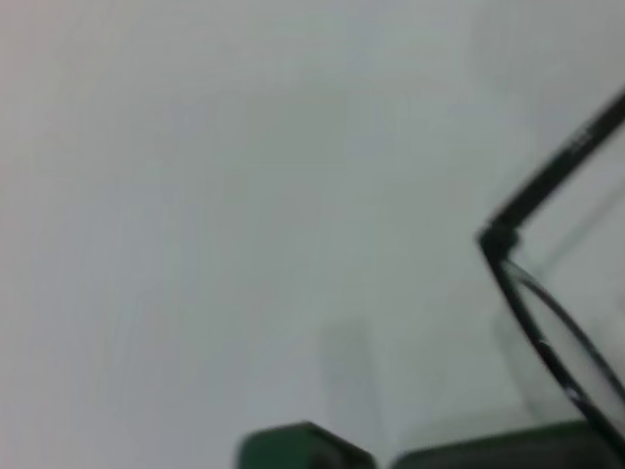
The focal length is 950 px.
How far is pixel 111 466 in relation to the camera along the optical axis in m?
0.313

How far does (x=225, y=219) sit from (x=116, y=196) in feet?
0.170

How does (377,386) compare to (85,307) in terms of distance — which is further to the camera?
(85,307)

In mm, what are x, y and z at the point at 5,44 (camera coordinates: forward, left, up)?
(398, 125, 77)

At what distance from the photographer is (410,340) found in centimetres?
26.5

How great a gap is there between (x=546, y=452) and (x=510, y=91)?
102 millimetres

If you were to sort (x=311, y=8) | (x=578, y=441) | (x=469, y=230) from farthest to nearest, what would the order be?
(x=311, y=8)
(x=469, y=230)
(x=578, y=441)

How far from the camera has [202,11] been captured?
0.344 meters

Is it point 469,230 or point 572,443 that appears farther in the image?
point 469,230

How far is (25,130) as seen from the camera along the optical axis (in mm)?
379

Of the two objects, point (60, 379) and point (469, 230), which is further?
point (60, 379)

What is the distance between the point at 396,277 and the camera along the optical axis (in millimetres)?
273

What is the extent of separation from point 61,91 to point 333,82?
0.124m

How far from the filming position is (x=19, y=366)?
34.8 cm

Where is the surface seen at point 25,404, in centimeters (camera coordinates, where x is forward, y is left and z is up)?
(34.2, 10.2, -6.1)

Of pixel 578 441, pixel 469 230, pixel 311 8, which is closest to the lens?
pixel 578 441

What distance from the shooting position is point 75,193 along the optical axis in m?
0.355

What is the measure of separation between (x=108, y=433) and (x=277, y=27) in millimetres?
147

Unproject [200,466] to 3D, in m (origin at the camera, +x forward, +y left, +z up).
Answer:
(0.293, 0.035, -0.072)

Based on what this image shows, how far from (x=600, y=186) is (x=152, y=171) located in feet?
0.523

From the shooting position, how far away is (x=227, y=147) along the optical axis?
32.1 cm

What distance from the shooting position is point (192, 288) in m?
0.313

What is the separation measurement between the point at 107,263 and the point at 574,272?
168mm
